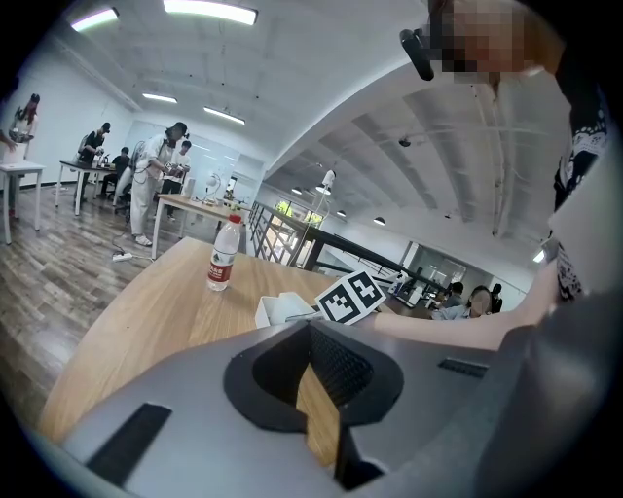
The image puts pixel (351, 237) at a depth of 5.8 meters.
As far as I can tell, pixel (436, 268) is 4.3 meters from the camera.
The distance between the lens and pixel (252, 235) is 3.1 meters.
